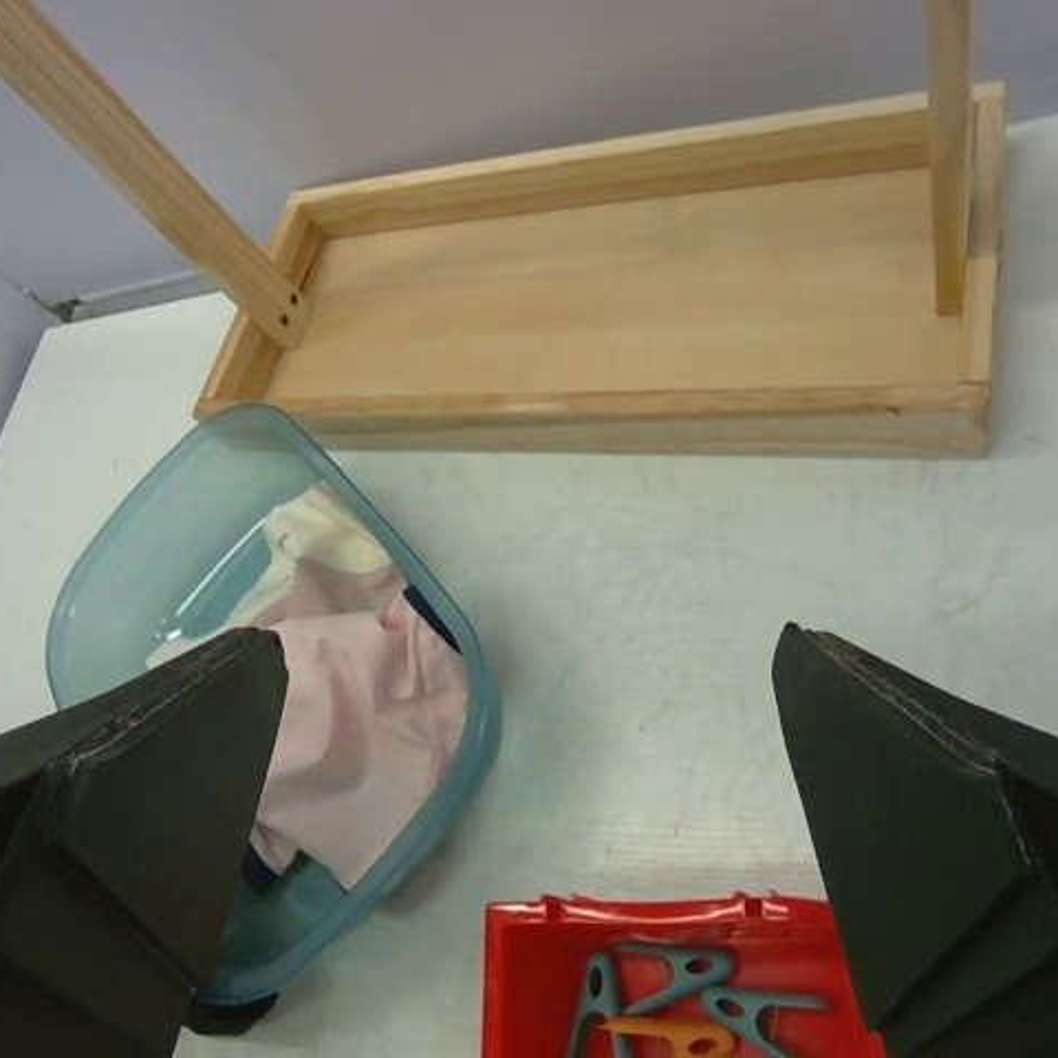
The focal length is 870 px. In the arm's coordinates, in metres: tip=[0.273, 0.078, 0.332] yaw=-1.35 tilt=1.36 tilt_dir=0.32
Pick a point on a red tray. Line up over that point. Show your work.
Red tray: at (785, 946)
Spot straight below the gripper: (789, 852)
Error right in the picture ≈ -0.004 m
Error up in the picture ≈ -0.043 m
Picture right, in the arm's axes = (cos(yaw), sin(yaw)) = (cos(-1.35), sin(-1.35)) = (0.219, -0.976)
Picture up, in the arm's axes = (-sin(yaw), cos(yaw)) = (0.976, 0.219)
Move = error right · picture right + error up · picture up = -0.004 · (0.219, -0.976) + (-0.043) · (0.976, 0.219) = (-0.043, -0.006) m
Target = tip + move = (0.273, 0.078) + (-0.043, -0.006) = (0.230, 0.072) m
Length of the move = √((-0.043)² + (-0.006)²) = 0.043 m
Lined up already (within 0.02 m)? 0.043 ≥ 0.02, so no
